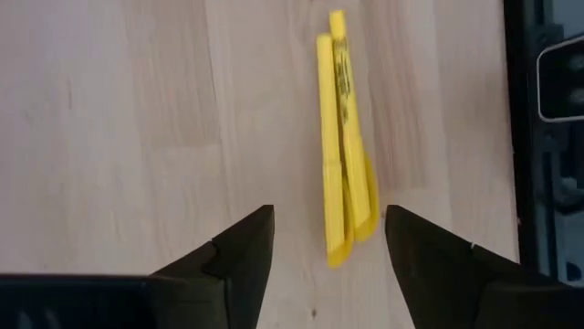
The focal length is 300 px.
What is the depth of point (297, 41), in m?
0.184
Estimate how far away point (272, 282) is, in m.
0.192
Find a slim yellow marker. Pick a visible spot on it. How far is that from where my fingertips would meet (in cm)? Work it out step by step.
Where the fingertips would meet: pixel (321, 219), depth ≈ 11.0 cm
Slim yellow marker: pixel (339, 238), depth ≈ 17.8 cm
Forward = object depth - fingertip depth = 17.8 - 11.0 = 6.8 cm
Right of the fingertips ≈ 1.7 cm
Down from the fingertips ≈ 2.3 cm
Distance = sqrt(forward^2 + right^2 + down^2) = sqrt(6.8^2 + 1.7^2 + 2.3^2) = 7.4 cm
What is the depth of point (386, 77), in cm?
19.1
